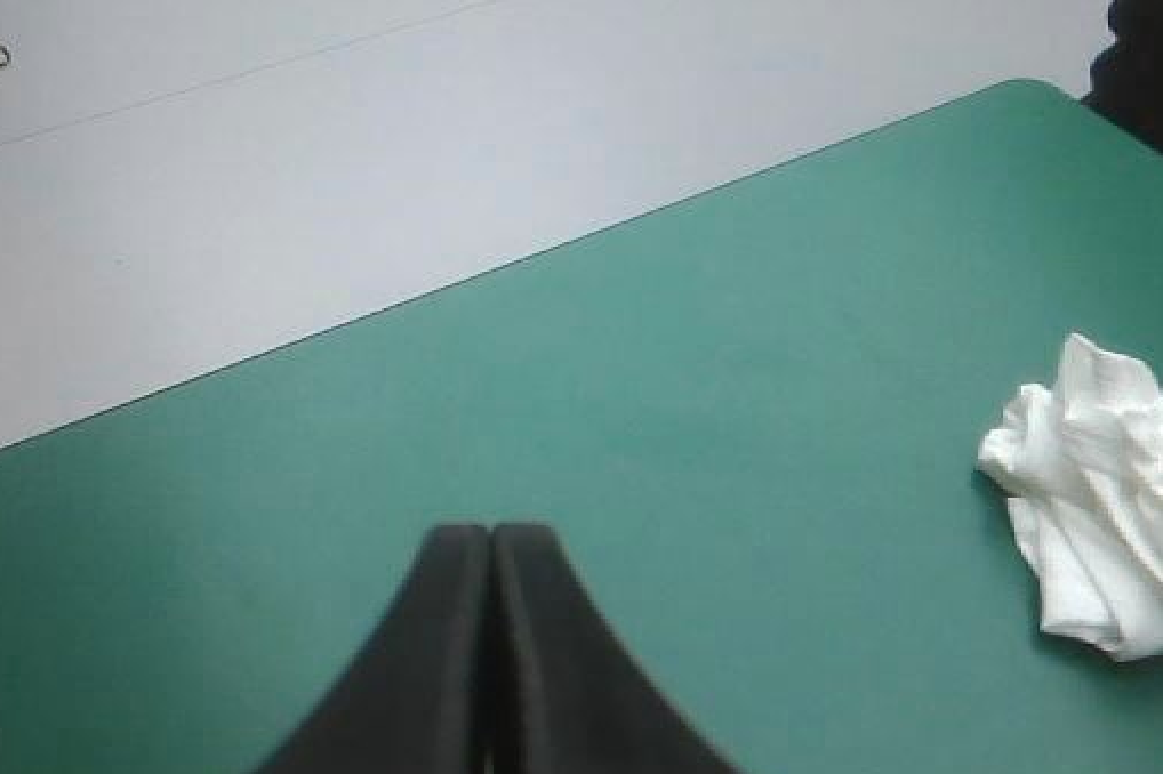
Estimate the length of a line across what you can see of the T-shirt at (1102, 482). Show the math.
Physical size: about 17.2 cm
Opposite edges: (1102, 350), (1102, 651)
Size in the image = 651 - 350 = 301 px
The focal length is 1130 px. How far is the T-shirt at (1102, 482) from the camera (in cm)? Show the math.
Depth = focal length * physical size / size in the image = 1130 * 17.2 / 301 = 64.6 cm
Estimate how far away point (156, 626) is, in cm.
63.3
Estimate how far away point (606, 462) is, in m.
0.699
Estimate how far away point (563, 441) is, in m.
0.713
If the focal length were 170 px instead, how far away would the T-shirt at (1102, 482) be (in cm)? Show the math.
Depth = focal length * physical size / size in the image = 170 * 17.2 / 301 = 9.7 cm
